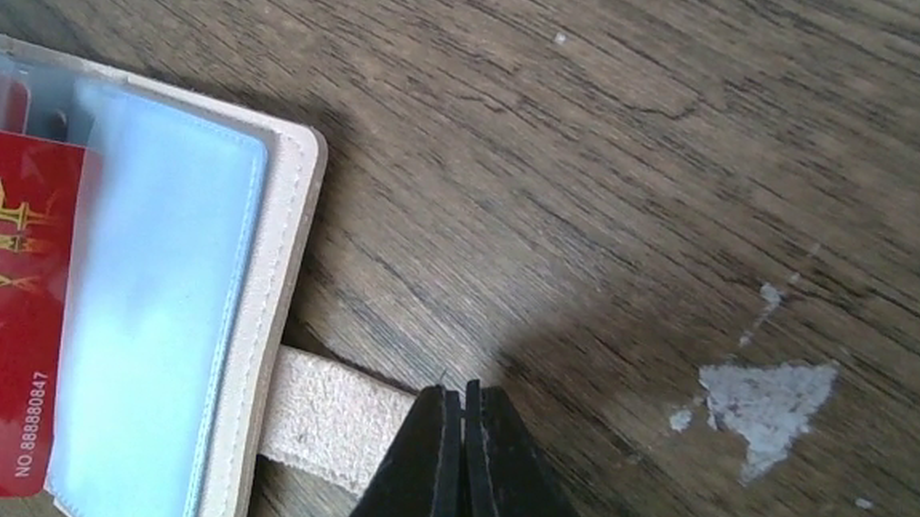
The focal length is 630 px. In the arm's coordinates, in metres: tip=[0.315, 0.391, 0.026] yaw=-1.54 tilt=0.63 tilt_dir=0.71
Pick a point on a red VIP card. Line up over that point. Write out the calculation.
Red VIP card: pixel (8, 183)
Spot straight below the gripper: (483, 409)
Offset right in the picture: about -0.096 m
Offset up in the picture: about 0.039 m
Picture right, in the arm's axes = (cos(yaw), sin(yaw)) = (cos(-1.54), sin(-1.54)) = (0.031, -1.000)
Picture up, in the arm's axes = (-sin(yaw), cos(yaw)) = (1.000, 0.031)
Move = offset right * picture right + offset up * picture up = -0.096 * (0.031, -1.000) + 0.039 * (1.000, 0.031) = (0.036, 0.097) m
Goal = tip + move = (0.315, 0.391) + (0.036, 0.097) = (0.351, 0.488) m
Distance to move = sqrt(0.036^2 + 0.097^2) = 0.103 m
Already lined up (within 0.02 m)? 0.103 >= 0.02, so no
